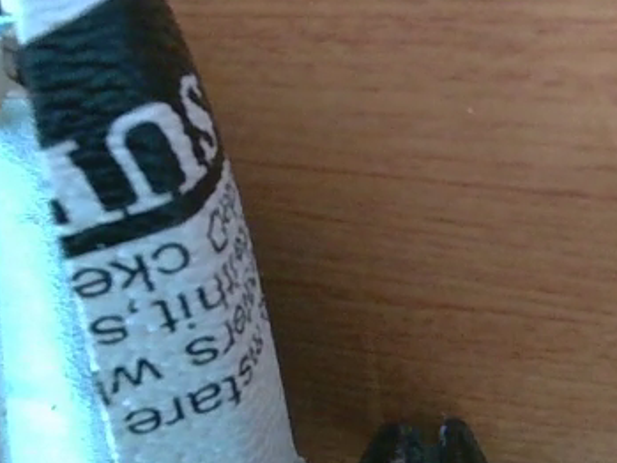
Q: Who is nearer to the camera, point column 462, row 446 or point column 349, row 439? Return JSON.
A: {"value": "point column 462, row 446"}
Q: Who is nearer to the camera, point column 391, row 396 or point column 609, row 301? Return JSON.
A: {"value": "point column 609, row 301"}
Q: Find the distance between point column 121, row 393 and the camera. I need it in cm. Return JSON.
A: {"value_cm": 6.4}
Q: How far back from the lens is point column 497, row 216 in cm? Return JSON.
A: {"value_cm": 7.9}
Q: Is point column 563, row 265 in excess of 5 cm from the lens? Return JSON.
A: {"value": true}
